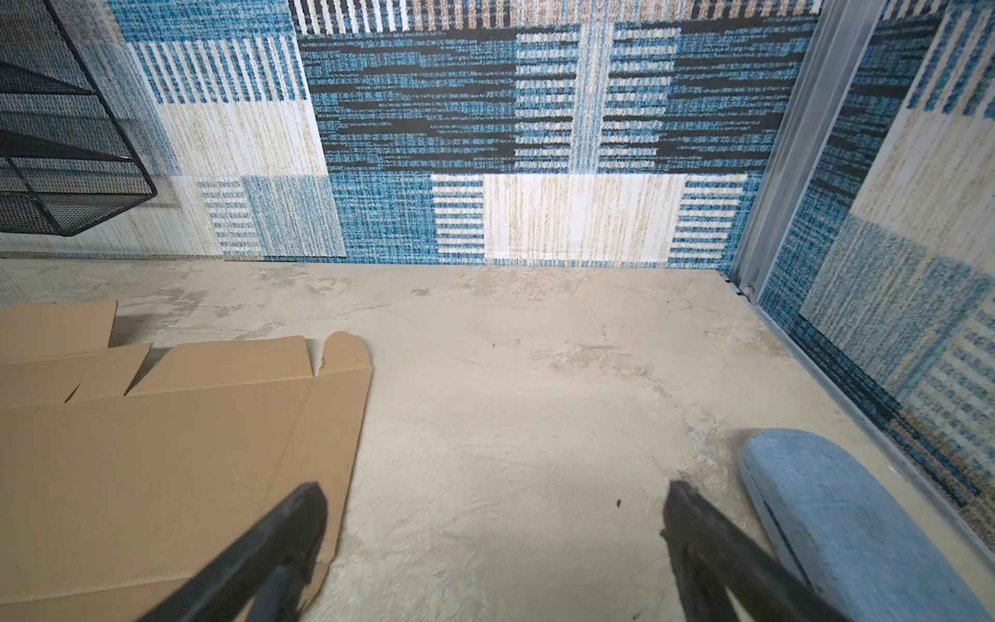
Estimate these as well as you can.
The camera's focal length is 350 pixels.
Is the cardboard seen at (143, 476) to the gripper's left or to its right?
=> My answer: left.
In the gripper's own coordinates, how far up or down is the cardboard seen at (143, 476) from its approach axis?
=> Shift 11.5 centimeters down.
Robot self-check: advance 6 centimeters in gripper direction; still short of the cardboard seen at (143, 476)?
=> yes
